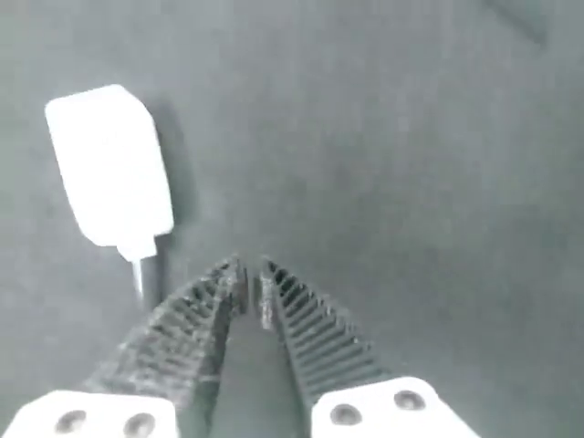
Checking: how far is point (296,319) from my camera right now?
approx. 0.104 metres

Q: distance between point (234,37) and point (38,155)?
approx. 0.091 metres

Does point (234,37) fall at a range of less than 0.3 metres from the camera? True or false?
true

